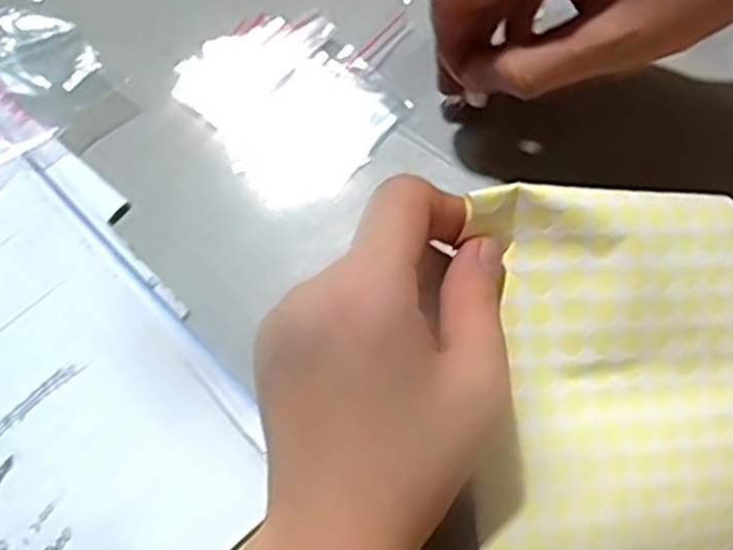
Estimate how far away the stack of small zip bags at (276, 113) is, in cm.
35.7
